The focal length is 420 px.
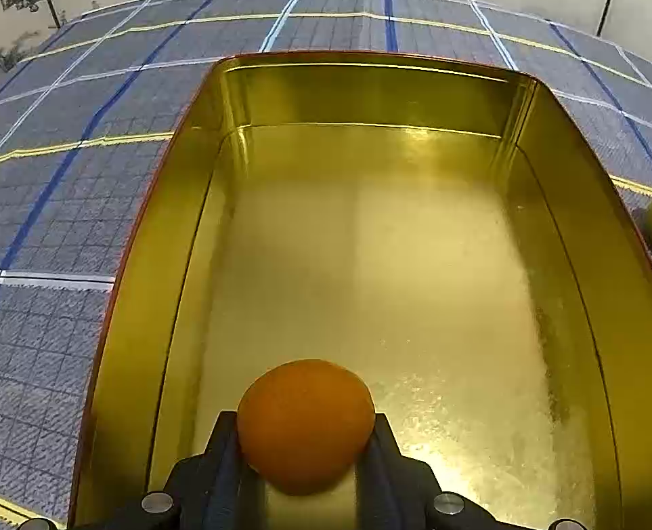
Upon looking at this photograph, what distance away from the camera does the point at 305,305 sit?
160mm

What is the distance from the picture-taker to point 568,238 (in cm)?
17.5

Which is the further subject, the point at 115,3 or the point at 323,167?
the point at 115,3

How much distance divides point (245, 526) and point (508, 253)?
15.4 centimetres

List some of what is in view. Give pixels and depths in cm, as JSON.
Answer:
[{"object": "gold tin", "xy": [137, 291], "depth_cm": 11.7}, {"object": "orange mandarin", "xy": [305, 424], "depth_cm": 9.3}]

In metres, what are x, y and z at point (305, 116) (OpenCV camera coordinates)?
(-0.011, -0.082, 0.220)

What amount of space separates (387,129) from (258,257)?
111 millimetres

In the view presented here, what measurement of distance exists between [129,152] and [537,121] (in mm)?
232

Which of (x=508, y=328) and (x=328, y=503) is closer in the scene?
(x=328, y=503)

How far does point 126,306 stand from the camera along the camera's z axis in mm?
110

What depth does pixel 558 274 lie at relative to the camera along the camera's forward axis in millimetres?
170

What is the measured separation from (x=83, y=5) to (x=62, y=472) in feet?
4.258

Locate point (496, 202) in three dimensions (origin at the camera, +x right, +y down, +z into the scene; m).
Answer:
(0.085, -0.033, 0.195)

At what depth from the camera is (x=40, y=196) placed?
0.679ft

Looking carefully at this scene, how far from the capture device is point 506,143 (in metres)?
0.224

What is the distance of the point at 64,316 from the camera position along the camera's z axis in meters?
0.158

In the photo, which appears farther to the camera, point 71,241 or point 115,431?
point 71,241

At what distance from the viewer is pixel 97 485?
82 mm
